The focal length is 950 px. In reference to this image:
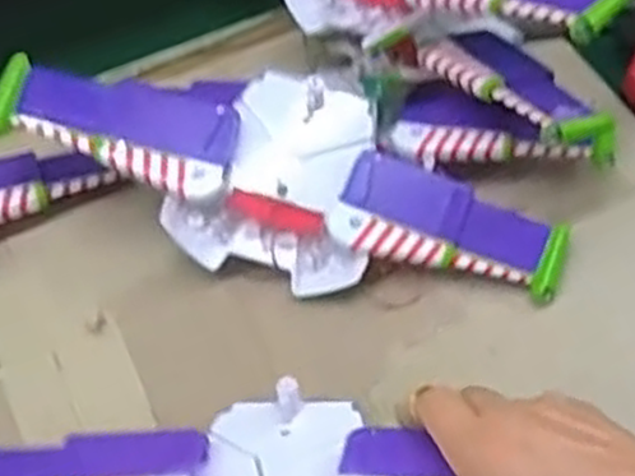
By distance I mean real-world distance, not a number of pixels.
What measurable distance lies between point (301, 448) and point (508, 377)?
0.107m

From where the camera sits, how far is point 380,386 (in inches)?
18.08

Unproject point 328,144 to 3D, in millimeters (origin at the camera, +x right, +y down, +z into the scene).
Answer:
(6, -49, 505)

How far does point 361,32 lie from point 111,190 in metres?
0.163

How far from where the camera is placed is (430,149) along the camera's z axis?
50.9cm

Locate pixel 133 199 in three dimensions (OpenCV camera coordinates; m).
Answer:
(-0.100, -0.021, 0.542)

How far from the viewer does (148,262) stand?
0.522 metres

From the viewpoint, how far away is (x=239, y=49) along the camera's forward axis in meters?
0.614

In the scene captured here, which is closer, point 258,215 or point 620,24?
point 258,215

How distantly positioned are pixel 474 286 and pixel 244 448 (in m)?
0.145

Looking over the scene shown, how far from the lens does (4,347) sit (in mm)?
501

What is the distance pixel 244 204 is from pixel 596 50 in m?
0.249

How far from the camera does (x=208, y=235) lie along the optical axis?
501 millimetres

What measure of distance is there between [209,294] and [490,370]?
0.501ft

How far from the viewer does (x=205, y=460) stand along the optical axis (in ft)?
1.390

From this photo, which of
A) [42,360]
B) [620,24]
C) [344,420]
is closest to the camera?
[344,420]

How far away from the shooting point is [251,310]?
1.633ft

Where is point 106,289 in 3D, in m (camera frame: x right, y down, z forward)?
(-0.109, 0.027, 0.516)

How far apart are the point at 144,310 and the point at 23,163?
0.378 feet

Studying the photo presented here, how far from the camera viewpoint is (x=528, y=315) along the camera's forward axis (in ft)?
1.558

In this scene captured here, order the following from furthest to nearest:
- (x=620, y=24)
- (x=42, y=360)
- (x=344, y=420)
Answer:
(x=620, y=24) → (x=42, y=360) → (x=344, y=420)
